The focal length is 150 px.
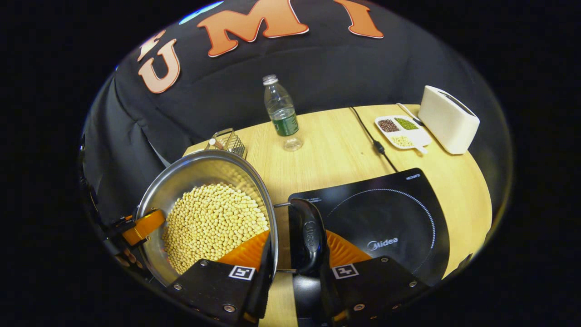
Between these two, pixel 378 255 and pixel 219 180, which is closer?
pixel 378 255

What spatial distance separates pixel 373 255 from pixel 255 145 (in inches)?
16.04

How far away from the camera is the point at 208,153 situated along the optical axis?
0.184 metres

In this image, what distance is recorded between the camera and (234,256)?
80 millimetres

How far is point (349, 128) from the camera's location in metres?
0.363

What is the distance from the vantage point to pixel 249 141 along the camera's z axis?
442 mm

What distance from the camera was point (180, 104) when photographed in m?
0.386

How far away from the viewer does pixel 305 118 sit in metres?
0.448

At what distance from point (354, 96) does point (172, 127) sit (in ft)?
2.529

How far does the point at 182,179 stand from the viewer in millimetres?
205

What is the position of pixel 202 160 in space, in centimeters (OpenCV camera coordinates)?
(-13.3, -1.1, 18.8)

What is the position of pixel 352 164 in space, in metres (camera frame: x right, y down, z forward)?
(0.129, -0.006, 0.281)

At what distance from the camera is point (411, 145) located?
257 millimetres

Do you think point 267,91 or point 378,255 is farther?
point 267,91

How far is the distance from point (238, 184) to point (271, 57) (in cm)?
43.2

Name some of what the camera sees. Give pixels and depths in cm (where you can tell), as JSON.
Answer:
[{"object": "black cord", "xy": [372, 136]}, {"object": "divided dish", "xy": [401, 129], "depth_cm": 29.2}, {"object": "water bottle", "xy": [281, 111]}, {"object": "white box", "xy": [447, 118]}, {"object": "black induction cooktop", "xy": [390, 213], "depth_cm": 14.3}, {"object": "pot", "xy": [195, 170], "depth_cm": 20.3}]

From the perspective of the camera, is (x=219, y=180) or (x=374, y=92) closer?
(x=219, y=180)

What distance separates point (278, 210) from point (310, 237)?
0.146 meters
